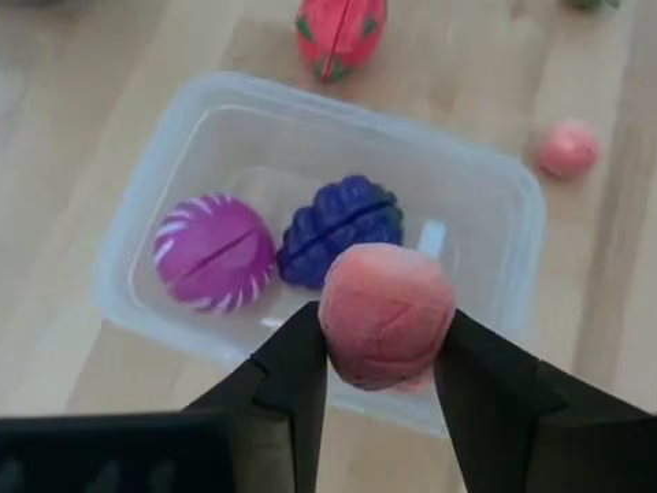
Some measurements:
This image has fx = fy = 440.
Which is further into the scene, point (88, 88) or point (383, 338)?
Answer: Point (88, 88)
Range to point (346, 76)? Measure in cm.
Answer: Roughly 26.3 centimeters
the depth at point (89, 196)? Measure in cm.
Answer: Roughly 24.6 centimeters
How far away from the viewer does point (626, 333) sit? Measure in cm.
Answer: Roughly 22.2 centimeters
What's the straight distance from point (234, 243) over to point (383, 338)? Measure in cm.
Answer: Roughly 12.1 centimeters
